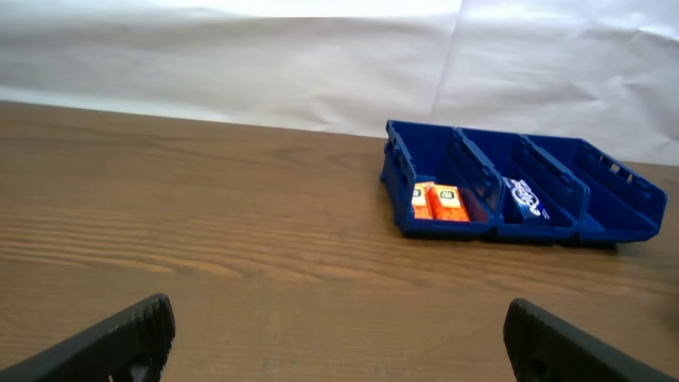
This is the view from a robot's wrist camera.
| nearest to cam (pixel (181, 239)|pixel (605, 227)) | pixel (181, 239) |
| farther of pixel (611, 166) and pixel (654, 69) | pixel (654, 69) |
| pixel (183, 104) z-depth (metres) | 0.587 |
